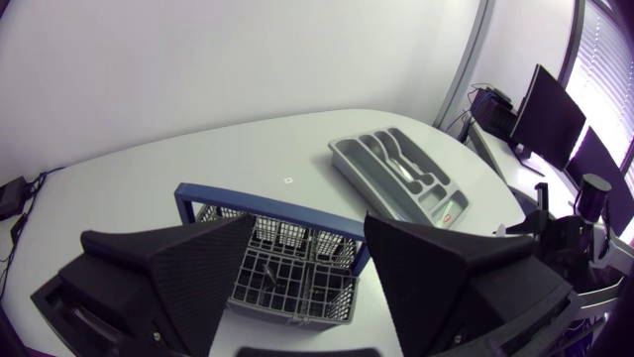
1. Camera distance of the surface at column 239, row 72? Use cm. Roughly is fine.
around 56 cm
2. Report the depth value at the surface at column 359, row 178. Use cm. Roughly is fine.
around 49 cm
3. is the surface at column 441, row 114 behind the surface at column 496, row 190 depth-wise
yes
